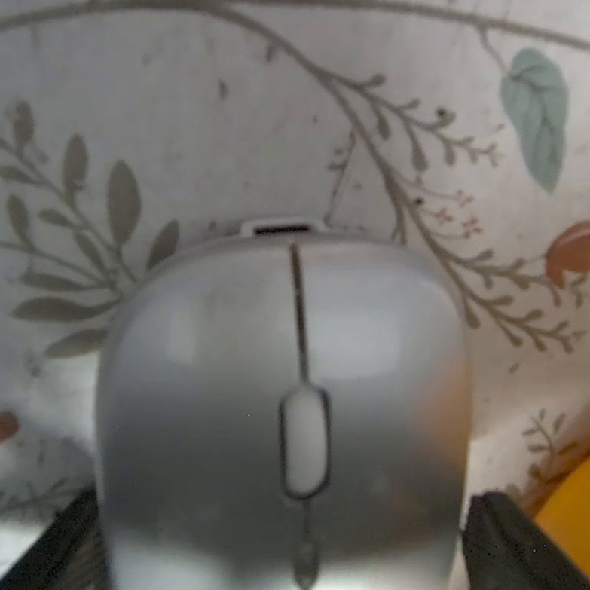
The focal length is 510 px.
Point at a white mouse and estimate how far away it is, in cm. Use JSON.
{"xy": [282, 410], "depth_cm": 7.5}
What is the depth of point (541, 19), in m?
0.073
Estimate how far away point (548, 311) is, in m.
0.095
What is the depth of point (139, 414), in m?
0.074
